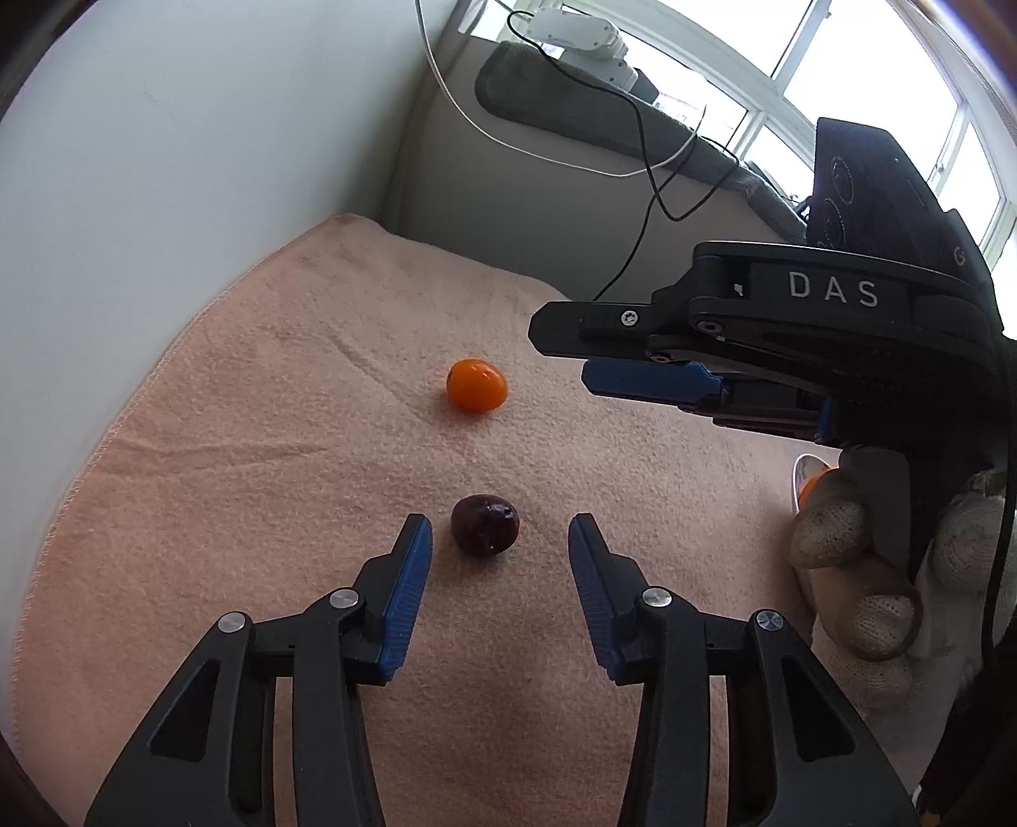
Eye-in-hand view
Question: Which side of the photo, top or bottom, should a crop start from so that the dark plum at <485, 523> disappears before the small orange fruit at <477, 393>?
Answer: Bottom.

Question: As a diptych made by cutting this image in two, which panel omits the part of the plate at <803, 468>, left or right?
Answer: Left.

